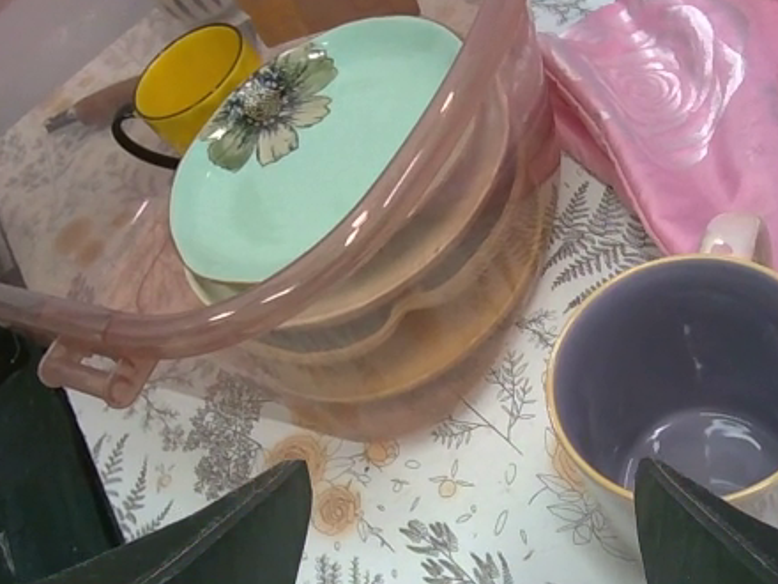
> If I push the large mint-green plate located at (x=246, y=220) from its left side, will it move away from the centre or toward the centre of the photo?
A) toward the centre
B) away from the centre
A) toward the centre
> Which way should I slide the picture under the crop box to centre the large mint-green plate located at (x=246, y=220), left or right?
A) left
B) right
B) right
